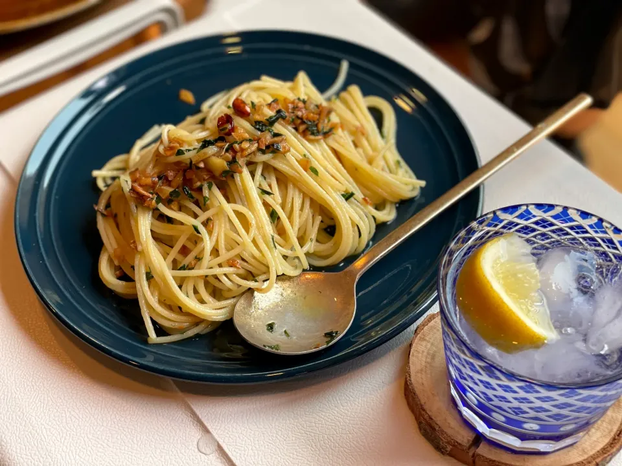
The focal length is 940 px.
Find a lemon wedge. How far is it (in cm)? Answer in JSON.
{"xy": [505, 296], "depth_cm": 36.5}
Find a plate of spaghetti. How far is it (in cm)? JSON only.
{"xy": [236, 196], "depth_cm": 46.5}
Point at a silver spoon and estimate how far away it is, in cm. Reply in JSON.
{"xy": [334, 293], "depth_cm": 43.4}
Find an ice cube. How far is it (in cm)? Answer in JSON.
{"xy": [567, 286], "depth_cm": 37.6}
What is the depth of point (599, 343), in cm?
36.3
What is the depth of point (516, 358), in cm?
36.1
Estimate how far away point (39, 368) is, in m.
0.429
